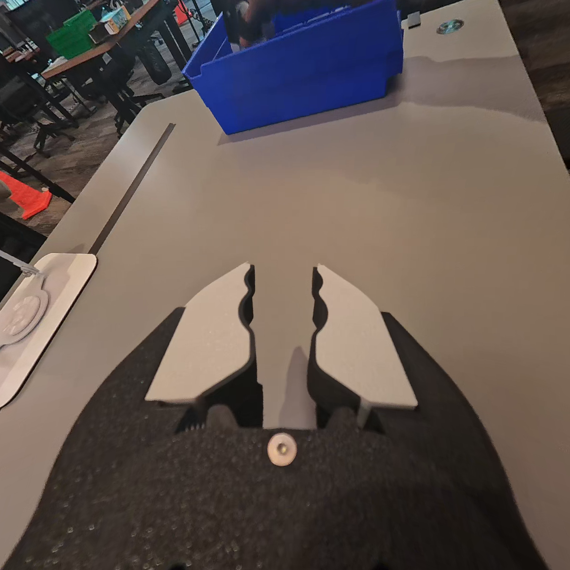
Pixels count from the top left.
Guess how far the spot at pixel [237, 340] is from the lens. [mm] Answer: ~79 millimeters
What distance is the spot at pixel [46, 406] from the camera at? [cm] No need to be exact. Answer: ~27 centimeters
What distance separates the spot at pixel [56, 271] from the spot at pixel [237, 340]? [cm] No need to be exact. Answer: ~48 centimeters
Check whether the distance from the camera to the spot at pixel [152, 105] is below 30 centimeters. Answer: No
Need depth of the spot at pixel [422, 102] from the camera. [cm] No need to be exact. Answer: ~31 centimeters
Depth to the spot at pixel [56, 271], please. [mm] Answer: ~392 millimeters
